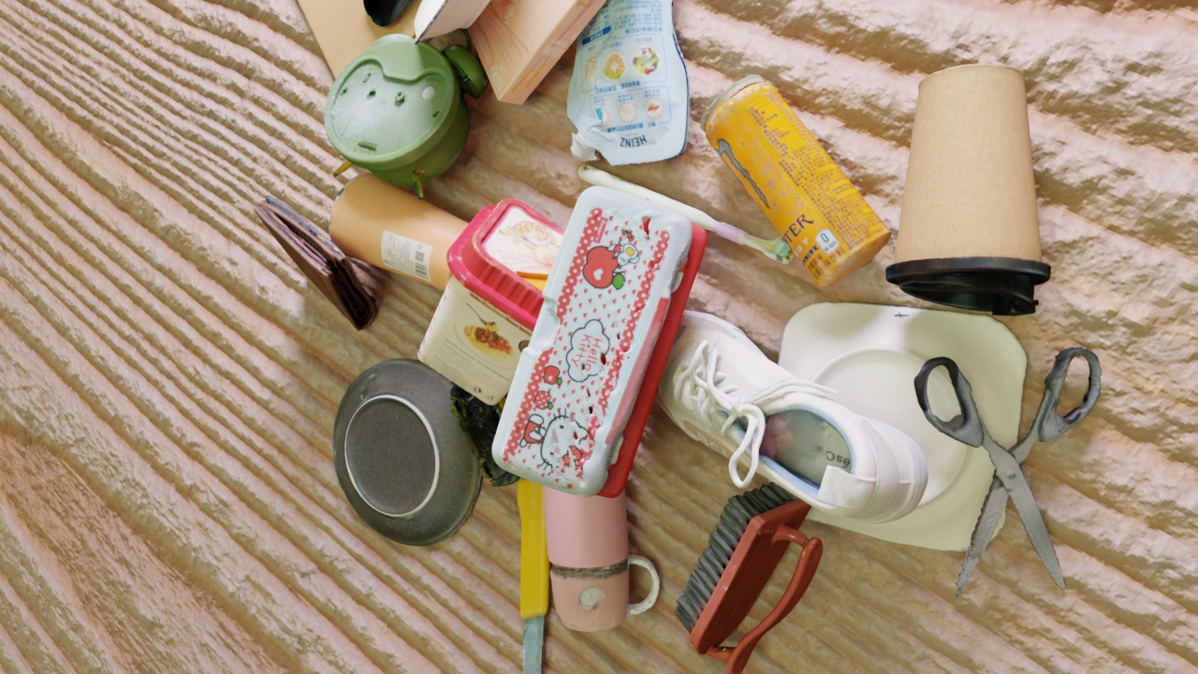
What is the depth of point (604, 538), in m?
0.65
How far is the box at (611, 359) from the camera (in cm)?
58.6
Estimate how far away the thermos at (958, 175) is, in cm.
52.7
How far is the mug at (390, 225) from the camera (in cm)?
74.3
